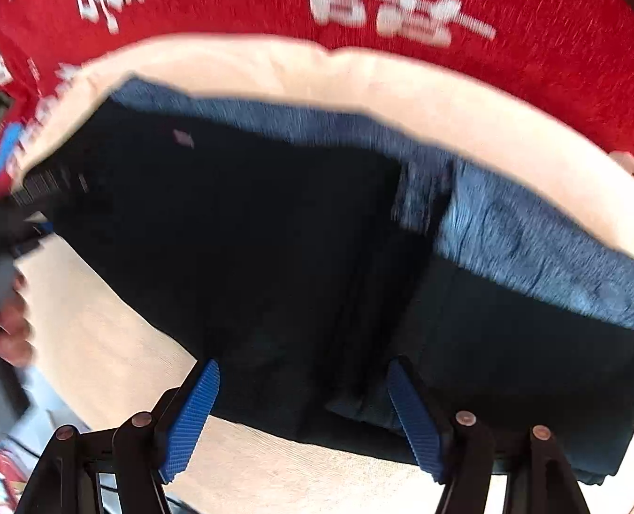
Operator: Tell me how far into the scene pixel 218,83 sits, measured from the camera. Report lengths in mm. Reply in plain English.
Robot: I'd say 263 mm.
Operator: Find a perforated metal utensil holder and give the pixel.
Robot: I can't tell, because I don't see any perforated metal utensil holder.
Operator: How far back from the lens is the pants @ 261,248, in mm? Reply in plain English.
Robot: It's about 175 mm away.
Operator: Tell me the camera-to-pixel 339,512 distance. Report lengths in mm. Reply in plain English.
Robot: Maybe 150 mm.
